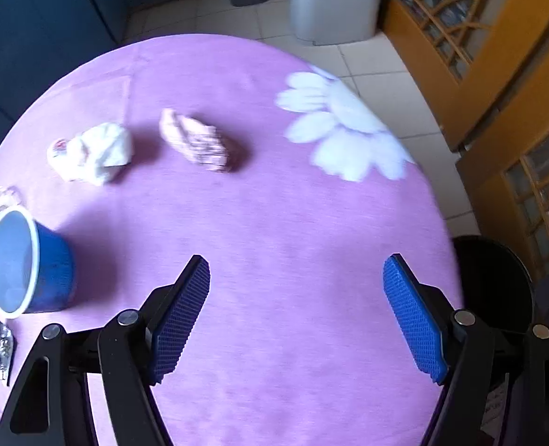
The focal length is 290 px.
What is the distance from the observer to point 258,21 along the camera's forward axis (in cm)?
106.9

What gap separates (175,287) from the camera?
0.095 m

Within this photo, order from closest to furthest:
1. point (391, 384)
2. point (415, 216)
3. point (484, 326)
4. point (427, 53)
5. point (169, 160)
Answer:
1. point (484, 326)
2. point (391, 384)
3. point (415, 216)
4. point (169, 160)
5. point (427, 53)

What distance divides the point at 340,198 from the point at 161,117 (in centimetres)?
16.2

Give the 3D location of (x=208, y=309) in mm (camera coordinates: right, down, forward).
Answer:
(-43, 56, 179)

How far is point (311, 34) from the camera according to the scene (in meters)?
0.948

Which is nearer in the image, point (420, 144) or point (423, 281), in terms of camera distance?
point (423, 281)

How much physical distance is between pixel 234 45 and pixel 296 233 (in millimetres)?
191

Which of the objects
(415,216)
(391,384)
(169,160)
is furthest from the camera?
(169,160)

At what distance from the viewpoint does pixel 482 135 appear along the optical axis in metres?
0.631

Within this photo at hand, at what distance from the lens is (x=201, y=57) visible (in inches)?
9.37

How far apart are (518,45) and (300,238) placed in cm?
68.5

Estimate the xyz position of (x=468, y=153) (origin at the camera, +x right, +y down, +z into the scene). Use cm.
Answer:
(58.8, -19.8, 72.0)

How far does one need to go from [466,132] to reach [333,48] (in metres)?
0.623

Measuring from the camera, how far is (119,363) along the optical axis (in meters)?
0.060

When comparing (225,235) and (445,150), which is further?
(445,150)

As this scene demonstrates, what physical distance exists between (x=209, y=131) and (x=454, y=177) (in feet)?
2.895

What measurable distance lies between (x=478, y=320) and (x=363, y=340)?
0.350ft

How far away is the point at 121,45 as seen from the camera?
43.01 inches

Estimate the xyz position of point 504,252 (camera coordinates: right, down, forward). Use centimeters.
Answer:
(30.0, 4.9, 29.3)

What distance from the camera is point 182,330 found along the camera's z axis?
9.1 cm

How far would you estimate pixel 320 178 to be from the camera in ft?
0.639
